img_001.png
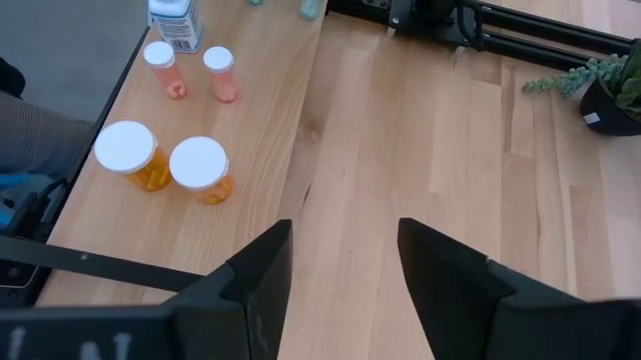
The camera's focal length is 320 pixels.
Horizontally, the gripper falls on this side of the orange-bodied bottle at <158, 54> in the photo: right
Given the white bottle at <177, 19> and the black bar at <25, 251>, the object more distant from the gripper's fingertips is the white bottle.
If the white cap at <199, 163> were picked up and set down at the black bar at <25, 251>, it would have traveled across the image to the left.
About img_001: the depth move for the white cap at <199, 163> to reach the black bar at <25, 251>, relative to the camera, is closer
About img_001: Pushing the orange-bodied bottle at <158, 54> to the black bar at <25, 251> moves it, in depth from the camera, closer
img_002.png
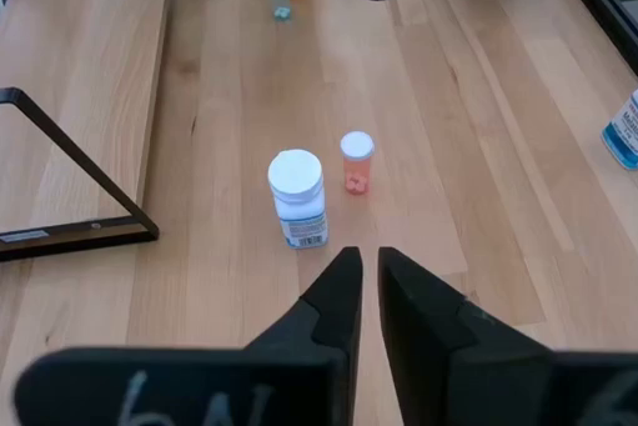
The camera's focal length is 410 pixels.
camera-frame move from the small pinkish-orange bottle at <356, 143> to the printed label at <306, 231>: 0.040 m to the left, 0.071 m down and 0.008 m back
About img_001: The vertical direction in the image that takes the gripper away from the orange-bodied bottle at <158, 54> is down.
